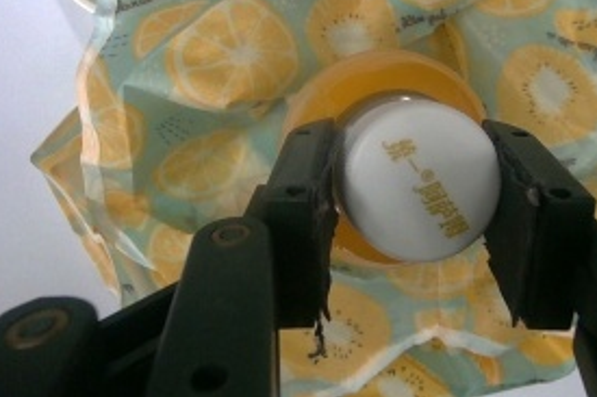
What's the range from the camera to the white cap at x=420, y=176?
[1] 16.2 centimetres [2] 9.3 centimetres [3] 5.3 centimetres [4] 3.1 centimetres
2
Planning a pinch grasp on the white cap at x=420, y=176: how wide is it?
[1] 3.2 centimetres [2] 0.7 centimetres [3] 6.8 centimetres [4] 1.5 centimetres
1
